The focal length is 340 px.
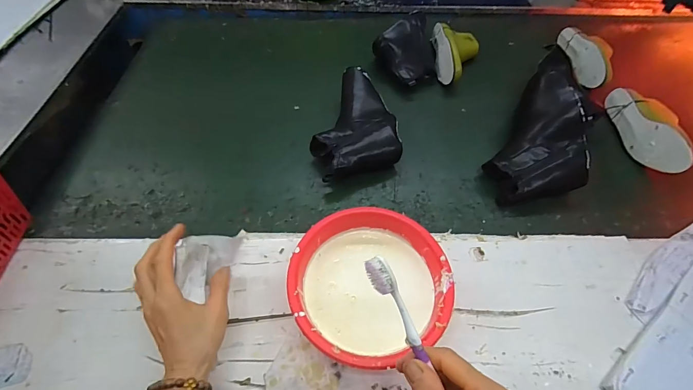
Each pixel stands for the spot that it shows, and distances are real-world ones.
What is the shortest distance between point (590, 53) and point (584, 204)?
1.334 ft

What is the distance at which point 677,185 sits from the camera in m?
0.64

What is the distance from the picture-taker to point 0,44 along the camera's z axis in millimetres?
821

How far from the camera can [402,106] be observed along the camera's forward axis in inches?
29.32

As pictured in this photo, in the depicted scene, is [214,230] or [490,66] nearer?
[214,230]

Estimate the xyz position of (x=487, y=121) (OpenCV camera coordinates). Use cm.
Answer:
(30.1, -15.6, 73.4)

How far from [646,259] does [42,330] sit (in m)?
0.83

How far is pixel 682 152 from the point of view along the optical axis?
608mm

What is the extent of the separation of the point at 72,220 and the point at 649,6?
5.040 ft

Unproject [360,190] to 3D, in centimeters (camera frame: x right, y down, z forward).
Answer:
(2.6, -0.8, 62.5)

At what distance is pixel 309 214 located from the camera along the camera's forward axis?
1.943 ft

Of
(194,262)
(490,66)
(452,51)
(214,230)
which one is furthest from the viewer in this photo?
(490,66)

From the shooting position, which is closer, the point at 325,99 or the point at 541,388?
the point at 541,388

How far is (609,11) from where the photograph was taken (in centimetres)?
105.9

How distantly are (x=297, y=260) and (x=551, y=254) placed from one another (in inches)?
14.75

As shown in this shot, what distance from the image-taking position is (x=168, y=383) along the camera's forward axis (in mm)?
334

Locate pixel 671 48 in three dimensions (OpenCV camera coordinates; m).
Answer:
(0.914, -0.413, 0.971)

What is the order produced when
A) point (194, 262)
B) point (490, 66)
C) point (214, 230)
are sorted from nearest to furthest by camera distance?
point (194, 262) → point (214, 230) → point (490, 66)

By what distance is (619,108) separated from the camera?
0.72m

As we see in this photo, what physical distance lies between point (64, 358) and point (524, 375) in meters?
0.56

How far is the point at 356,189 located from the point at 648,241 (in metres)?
0.47

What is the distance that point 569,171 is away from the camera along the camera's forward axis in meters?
0.59

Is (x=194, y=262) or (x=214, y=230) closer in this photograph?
(x=194, y=262)
